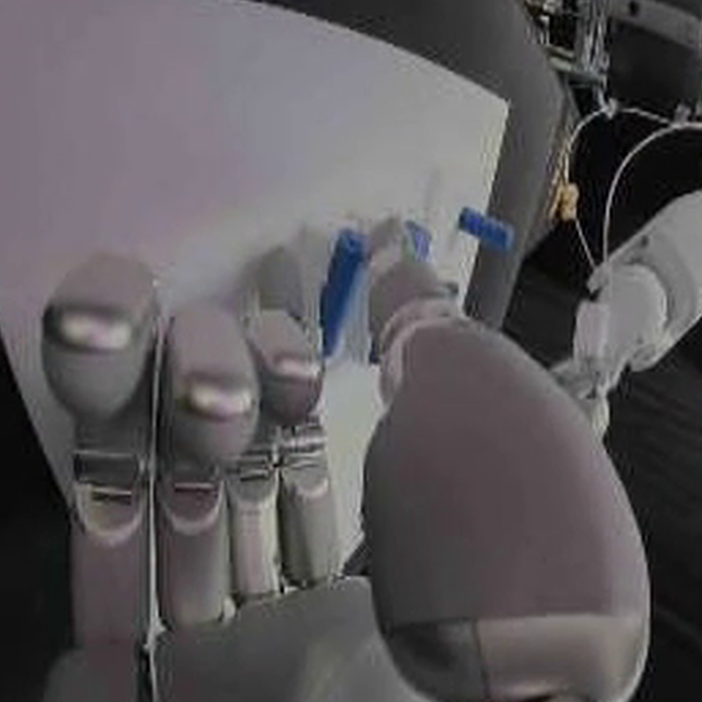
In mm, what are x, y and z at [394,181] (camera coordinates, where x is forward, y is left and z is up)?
(194, -24, 75)

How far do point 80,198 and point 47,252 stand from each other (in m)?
0.01

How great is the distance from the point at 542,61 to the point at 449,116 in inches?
11.28

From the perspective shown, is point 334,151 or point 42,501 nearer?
point 42,501

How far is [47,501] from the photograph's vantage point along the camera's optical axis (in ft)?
0.30

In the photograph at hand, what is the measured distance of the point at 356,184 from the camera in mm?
168

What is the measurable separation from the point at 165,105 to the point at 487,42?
254mm

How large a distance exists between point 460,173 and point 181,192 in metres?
0.23

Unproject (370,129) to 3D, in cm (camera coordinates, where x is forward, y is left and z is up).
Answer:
(16.1, -0.9, 8.3)

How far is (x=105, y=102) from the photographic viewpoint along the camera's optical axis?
7.2 cm

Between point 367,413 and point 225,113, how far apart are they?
0.20 m

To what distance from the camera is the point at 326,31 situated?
0.396 ft

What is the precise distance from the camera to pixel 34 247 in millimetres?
69

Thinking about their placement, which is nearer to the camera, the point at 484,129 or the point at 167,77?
the point at 167,77

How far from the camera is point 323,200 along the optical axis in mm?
154

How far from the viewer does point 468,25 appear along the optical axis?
204 millimetres

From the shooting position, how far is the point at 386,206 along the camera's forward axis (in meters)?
0.20

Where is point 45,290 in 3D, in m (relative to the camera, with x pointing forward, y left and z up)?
(0.074, 0.079, 0.013)

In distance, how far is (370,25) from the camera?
0.14 m

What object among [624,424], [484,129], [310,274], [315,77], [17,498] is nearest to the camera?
[17,498]

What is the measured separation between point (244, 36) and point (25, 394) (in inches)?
4.17

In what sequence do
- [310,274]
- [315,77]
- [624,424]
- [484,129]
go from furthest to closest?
[624,424] → [484,129] → [310,274] → [315,77]

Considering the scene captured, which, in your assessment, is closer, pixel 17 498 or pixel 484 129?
pixel 17 498
